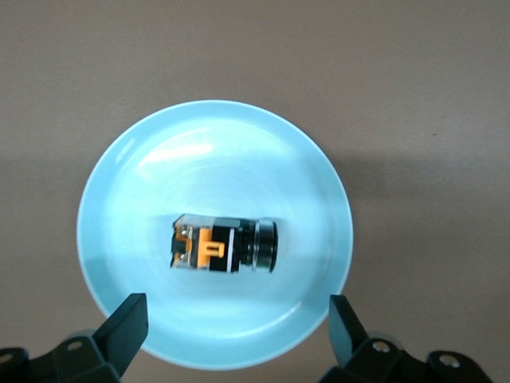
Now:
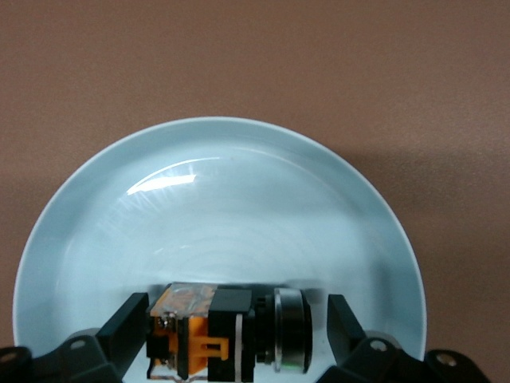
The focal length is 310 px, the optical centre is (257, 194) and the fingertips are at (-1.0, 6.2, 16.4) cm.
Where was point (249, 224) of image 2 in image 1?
[242, 177]
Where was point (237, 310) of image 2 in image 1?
[231, 226]
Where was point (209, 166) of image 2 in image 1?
[217, 134]
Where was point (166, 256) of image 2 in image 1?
[182, 194]
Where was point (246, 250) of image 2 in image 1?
[238, 195]
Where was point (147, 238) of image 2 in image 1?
[169, 182]
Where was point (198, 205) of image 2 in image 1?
[207, 161]
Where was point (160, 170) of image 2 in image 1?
[182, 134]
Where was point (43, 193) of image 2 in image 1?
[98, 146]
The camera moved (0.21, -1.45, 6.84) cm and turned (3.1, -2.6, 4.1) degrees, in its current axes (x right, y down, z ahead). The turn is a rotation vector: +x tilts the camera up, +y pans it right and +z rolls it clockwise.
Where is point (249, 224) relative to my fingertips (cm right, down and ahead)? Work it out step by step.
Same point in image 1: (242, 177)
Lens distortion: small
Without the rotation = (242, 177) rotated by (-3.1, 2.6, -4.1) degrees = (256, 194)
Disparity in y = 194 − 224 = -30 px
Pixels from centre = 194 − 194 = 0 px
Depth = (focal length × move down − pixels from centre × move ahead) ÷ disparity = (310 × (-1.45) − 0 × 6.84) ÷ (-30) = (-449.5 − 0) ÷ (-30) = -449.5 ÷ (-30) = 15.0 cm
Right of the camera = (x − centre x) × depth ÷ focal length = (249 − 257) × 15.0 ÷ 310 = -0.4 cm
Down from the camera = (y − centre y) × depth ÷ focal length = (224 − 194) × 15.0 ÷ 310 = 1.5 cm
From the fingertips = (right, down, depth) − fingertips = (-0.4, 1.5, 15.0) − (-1.0, 6.2, 16.4) = (0.6, -4.7, -1.4) cm
Between the fingers? no
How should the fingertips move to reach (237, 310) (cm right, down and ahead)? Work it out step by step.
Same point in image 1: (231, 226)
Lens distortion: small
Without the rotation = (231, 226) rotated by (-3.1, 2.6, -4.1) degrees = (248, 244)
Disparity in y = 244 − 310 = -66 px
Pixels from centre = 244 − 194 = 50 px
Depth = (focal length × move down − pixels from centre × move ahead) ÷ disparity = (310 × (-1.45) − 50 × 6.84) ÷ (-66) = (-449.5 − 342) ÷ (-66) = -791.5 ÷ (-66) = 12.0 cm
Right of the camera = (x − centre x) × depth ÷ focal length = (237 − 257) × 12.0 ÷ 310 = -0.8 cm
Down from the camera = (y − centre y) × depth ÷ focal length = (310 − 194) × 12.0 ÷ 310 = 4.5 cm
From the fingertips = (right, down, depth) − fingertips = (-0.8, 4.5, 12.0) − (-1.0, 6.2, 16.4) = (0.2, -1.7, -4.4) cm
Between the fingers? no
